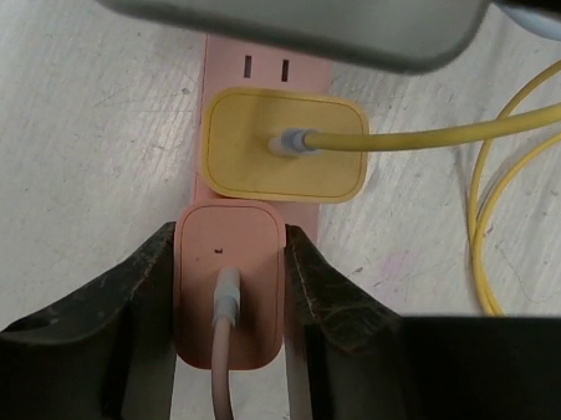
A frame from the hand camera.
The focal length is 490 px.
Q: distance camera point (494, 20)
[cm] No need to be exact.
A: Approx. 20 cm.
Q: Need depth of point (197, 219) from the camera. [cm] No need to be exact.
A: Approx. 12 cm.
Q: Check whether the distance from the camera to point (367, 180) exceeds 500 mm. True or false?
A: False.
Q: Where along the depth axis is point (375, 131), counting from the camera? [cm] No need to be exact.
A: Approx. 20 cm.
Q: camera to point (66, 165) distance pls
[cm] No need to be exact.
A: Approx. 18 cm.
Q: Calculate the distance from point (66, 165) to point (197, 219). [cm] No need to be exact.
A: Approx. 9 cm.
